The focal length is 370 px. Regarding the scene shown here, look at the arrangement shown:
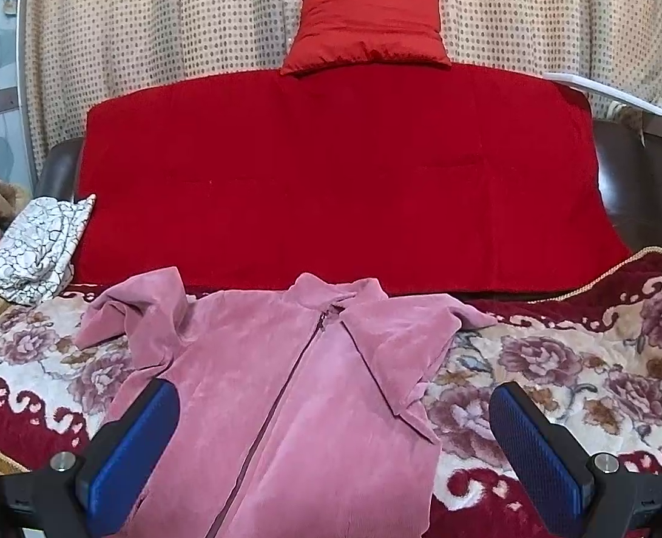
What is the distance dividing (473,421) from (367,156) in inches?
21.82

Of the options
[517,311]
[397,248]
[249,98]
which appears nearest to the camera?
[517,311]

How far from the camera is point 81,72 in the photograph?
97.3 cm

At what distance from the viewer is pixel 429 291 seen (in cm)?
69.4

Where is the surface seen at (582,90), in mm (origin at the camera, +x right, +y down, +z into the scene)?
(674, -479, 748)

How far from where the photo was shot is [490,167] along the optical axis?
0.709 metres

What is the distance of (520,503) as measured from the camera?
0.302 metres

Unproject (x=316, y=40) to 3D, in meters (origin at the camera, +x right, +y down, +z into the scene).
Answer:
(-0.036, -0.566, 0.799)

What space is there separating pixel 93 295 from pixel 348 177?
0.645m

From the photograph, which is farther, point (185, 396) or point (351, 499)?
point (185, 396)

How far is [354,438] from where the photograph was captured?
403 mm

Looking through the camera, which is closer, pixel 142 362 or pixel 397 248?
pixel 142 362

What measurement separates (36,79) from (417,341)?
1571 mm

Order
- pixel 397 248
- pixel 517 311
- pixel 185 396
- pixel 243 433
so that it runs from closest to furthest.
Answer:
pixel 243 433 → pixel 185 396 → pixel 517 311 → pixel 397 248

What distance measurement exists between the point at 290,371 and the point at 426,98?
626 mm

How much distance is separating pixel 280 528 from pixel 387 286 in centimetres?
49.7

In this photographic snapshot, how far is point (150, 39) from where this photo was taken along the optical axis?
3.071ft

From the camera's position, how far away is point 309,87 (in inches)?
31.26

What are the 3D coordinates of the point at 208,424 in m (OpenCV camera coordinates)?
(-0.153, 0.195, 0.420)

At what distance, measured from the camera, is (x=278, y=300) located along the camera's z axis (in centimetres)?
65.0

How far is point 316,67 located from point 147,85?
2.061 feet

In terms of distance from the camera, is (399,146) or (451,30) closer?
(399,146)

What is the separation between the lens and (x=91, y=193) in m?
0.876
